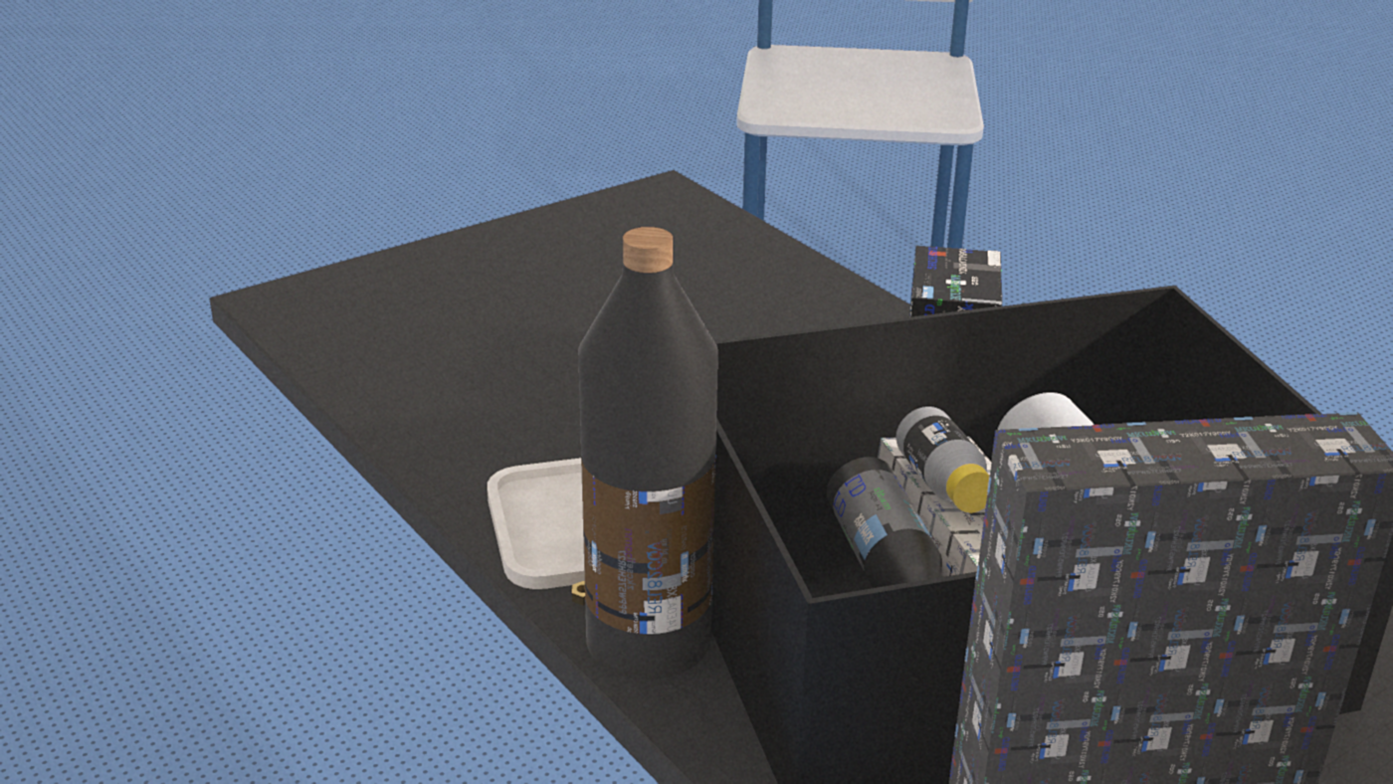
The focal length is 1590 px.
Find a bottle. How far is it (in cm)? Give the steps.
Location: (944, 458)
Opposite edges: (924, 481), (969, 440)
Size in the image = √((969 - 924)² + (481 - 440)²) = 61 px
True size ≈ 4.1 cm
Distance from the camera = focal length · true size / size in the image = 1590 · 4.1 / 61 = 106.9 cm
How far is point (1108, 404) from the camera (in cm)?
126.6
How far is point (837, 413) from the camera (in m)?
1.199
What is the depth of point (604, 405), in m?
0.982
